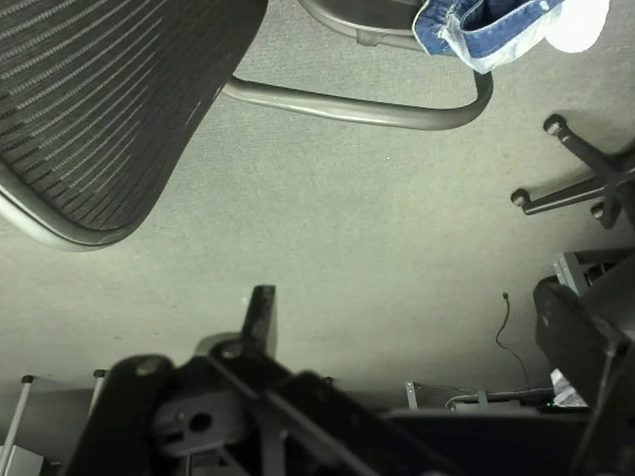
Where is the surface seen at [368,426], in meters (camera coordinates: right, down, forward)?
(0.009, 0.033, 0.084)

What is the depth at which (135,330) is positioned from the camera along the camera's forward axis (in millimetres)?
2577

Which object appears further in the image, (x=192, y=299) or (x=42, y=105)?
(x=192, y=299)

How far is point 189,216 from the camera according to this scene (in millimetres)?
1824

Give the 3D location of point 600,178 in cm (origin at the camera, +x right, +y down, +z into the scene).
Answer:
(92.1, -19.5, 159.5)

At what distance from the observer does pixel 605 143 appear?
159.8 cm

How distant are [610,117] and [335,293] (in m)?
1.34

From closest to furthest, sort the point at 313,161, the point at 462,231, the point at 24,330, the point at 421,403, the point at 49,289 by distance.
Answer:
the point at 313,161
the point at 462,231
the point at 49,289
the point at 24,330
the point at 421,403

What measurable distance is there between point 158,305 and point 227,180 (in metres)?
0.98

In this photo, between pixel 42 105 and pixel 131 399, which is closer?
pixel 131 399

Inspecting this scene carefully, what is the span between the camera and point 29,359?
2.83m

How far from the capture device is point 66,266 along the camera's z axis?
2.06m

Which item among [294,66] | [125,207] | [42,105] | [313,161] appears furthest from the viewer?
[313,161]

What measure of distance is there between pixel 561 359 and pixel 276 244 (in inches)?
73.80

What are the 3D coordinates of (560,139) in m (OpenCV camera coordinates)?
(0.745, -0.303, 1.499)

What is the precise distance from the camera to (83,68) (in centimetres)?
32.2

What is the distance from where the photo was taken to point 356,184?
1.72 metres

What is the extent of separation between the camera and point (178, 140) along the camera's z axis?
46.1 centimetres

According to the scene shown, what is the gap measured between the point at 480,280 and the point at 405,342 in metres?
0.75

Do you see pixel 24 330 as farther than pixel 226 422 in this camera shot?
Yes

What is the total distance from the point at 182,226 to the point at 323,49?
914 millimetres

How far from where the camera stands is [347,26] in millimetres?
716

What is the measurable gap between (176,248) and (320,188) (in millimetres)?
681
